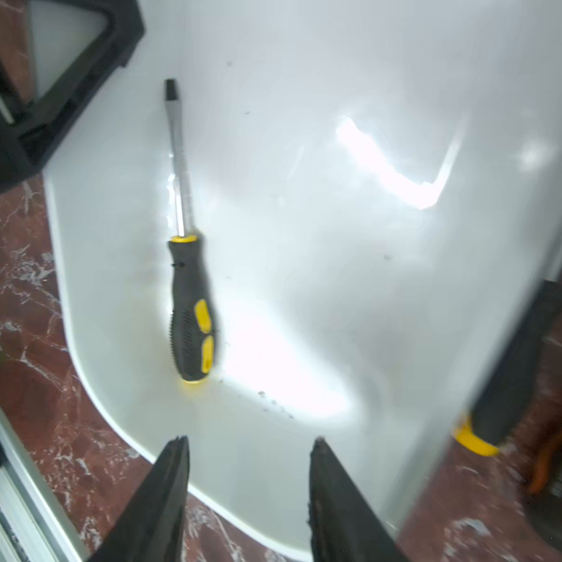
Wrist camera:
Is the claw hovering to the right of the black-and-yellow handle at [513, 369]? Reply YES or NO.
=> NO
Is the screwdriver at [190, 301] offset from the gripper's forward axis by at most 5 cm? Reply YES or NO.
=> YES
